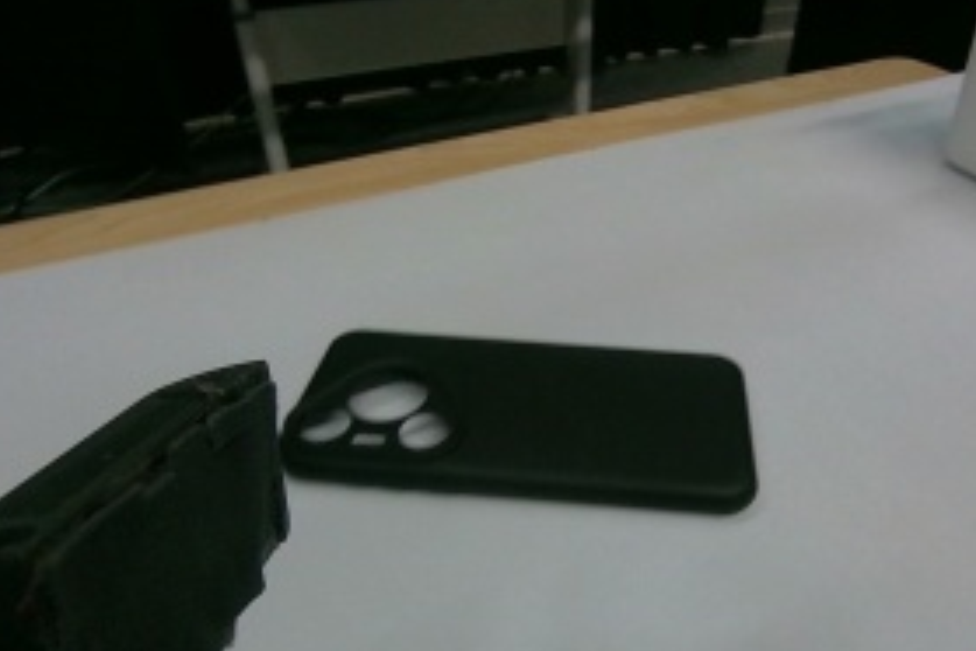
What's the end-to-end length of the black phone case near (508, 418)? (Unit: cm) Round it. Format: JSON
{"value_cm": 16}
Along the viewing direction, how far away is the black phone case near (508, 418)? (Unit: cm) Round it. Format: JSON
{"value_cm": 27}
